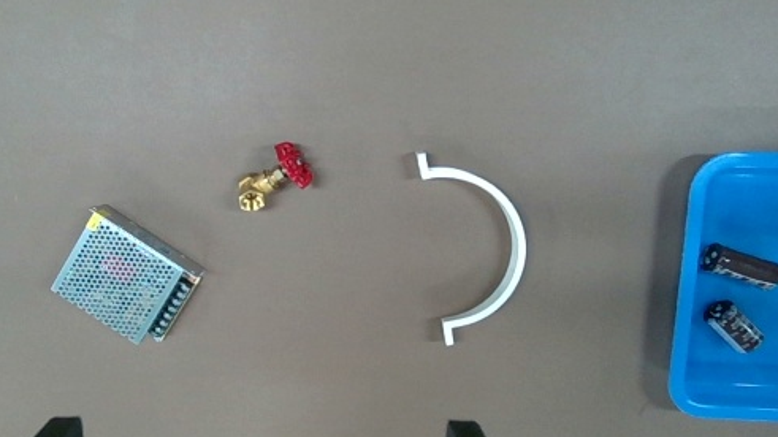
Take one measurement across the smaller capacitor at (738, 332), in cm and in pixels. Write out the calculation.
True size ≈ 5.9 cm
Opposite edges: (711, 304), (755, 349)
Apparent size = √((755 − 711)² + (349 − 304)²) = 63 px
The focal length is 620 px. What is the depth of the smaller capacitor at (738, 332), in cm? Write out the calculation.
Distance = focal length × true size ÷ apparent size = 620 × 5.9 ÷ 63 = 58.1 cm
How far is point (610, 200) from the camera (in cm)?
61.1
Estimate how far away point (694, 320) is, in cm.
62.0
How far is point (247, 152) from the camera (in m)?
0.64
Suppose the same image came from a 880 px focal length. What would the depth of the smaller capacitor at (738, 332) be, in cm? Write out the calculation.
Distance = focal length × true size ÷ apparent size = 880 × 5.9 ÷ 63 = 82.4 cm
